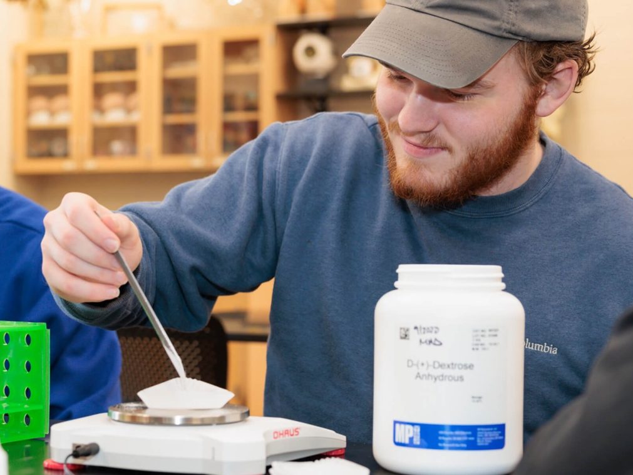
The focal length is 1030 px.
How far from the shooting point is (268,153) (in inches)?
55.3

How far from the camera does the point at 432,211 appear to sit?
1301mm

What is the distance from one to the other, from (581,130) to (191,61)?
1.89 metres

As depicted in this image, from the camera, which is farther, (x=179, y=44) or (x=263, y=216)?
(x=179, y=44)

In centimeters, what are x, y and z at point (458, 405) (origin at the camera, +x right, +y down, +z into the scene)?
(11, 12, 78)

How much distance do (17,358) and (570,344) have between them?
616 mm

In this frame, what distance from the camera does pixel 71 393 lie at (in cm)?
151

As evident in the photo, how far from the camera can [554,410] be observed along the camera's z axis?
1206mm

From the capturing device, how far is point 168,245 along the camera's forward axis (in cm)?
128

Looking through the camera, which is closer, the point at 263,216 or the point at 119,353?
the point at 263,216

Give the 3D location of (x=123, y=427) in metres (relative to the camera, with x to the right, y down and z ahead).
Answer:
(-0.16, 0.16, 0.85)

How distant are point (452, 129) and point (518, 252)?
0.54 feet

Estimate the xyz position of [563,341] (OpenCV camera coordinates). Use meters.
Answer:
(0.28, 0.12, 1.20)

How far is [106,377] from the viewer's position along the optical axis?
1.56 meters

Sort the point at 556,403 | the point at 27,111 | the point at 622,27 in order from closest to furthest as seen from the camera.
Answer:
the point at 556,403, the point at 622,27, the point at 27,111

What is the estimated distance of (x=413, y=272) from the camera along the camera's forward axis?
81 cm

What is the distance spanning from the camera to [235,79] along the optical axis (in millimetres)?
5047

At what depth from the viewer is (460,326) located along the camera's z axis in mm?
779

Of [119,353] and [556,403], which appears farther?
[119,353]

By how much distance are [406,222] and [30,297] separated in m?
0.62

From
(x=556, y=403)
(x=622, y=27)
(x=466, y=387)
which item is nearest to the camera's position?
(x=466, y=387)

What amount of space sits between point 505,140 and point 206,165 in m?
3.87

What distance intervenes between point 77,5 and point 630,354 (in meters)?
5.15
